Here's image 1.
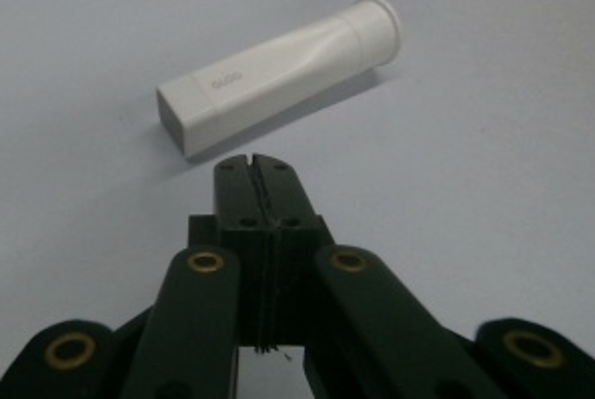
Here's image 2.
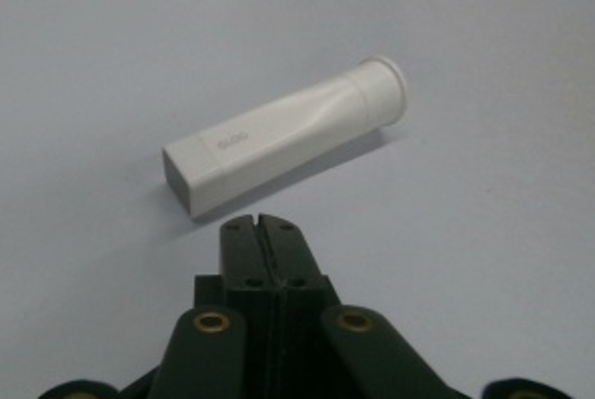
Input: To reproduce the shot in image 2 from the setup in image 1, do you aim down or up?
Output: up
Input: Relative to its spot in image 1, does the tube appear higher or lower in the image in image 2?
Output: lower
